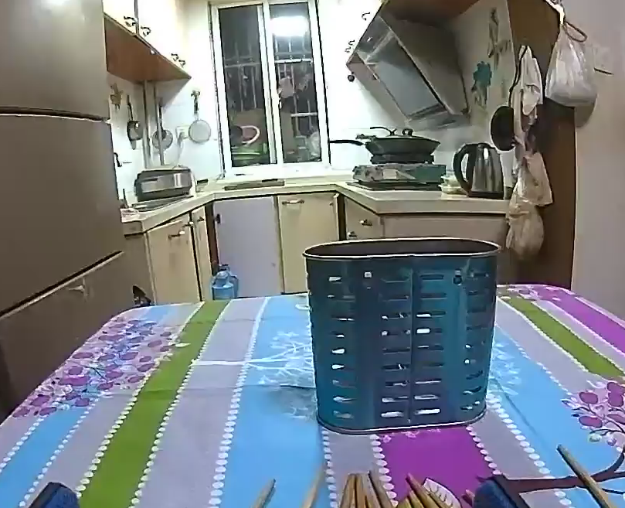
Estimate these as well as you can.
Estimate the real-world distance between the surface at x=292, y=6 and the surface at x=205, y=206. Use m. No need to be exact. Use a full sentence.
The vector from the surface at x=292, y=6 to the surface at x=205, y=206 has a length of 1.8 meters.
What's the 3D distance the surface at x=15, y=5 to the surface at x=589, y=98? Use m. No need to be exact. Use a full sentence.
distance from the surface at x=15, y=5 to the surface at x=589, y=98 is roughly 1.5 meters
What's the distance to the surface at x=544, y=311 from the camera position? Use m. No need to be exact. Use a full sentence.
The distance from the camera to the surface at x=544, y=311 is 0.6 meters.
